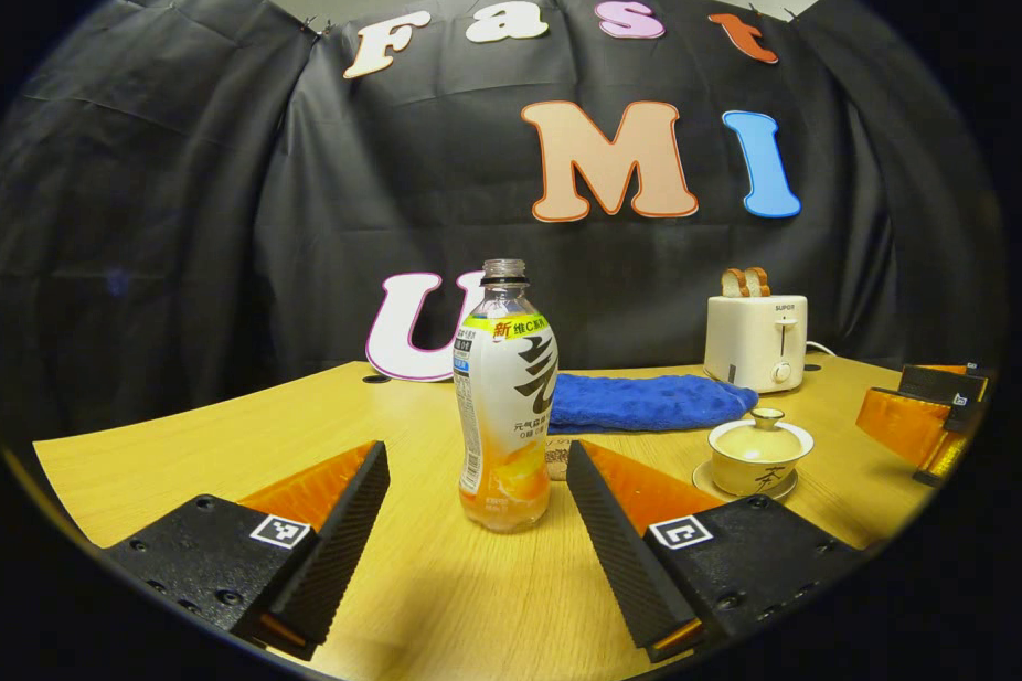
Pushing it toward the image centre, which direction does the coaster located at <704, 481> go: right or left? Left.
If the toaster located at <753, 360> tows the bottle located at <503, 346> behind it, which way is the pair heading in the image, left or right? Right.
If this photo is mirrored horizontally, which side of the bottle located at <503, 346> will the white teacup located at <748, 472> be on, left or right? Left.
